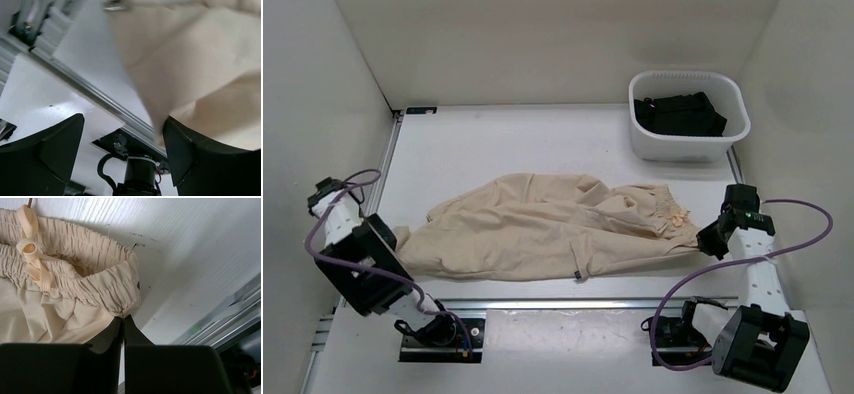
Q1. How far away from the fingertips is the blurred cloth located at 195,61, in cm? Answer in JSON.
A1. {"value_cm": 8.7}

